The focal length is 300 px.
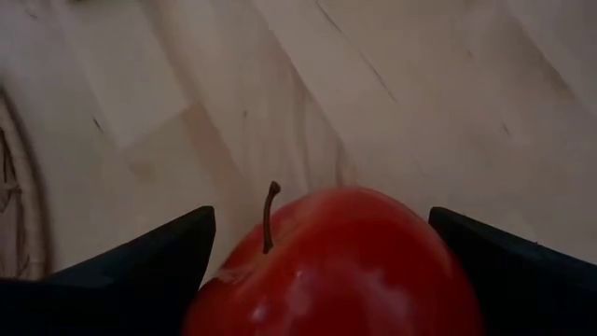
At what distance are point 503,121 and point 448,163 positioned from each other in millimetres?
32

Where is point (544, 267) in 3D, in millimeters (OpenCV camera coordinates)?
(52, 21, 64)

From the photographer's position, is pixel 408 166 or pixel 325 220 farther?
pixel 408 166

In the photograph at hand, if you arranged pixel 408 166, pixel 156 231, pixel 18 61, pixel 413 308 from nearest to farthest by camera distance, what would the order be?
1. pixel 413 308
2. pixel 156 231
3. pixel 408 166
4. pixel 18 61

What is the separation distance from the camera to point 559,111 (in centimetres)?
13.5

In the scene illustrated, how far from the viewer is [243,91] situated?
150mm

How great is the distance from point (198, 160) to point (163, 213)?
0.100 feet

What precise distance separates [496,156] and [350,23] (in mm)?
93

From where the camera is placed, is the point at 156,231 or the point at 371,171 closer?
the point at 156,231

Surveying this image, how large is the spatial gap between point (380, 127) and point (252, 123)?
61mm

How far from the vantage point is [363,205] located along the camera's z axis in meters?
0.075

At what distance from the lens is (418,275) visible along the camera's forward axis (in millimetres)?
66

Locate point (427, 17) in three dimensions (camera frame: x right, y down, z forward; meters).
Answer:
(0.062, -0.075, 0.146)

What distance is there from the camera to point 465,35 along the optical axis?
0.143 metres

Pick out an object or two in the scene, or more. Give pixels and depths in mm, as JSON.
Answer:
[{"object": "red apple", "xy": [326, 272], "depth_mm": 62}]

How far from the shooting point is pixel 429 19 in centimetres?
14.6

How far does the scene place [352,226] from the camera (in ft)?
0.225

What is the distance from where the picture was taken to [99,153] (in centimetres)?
15.2
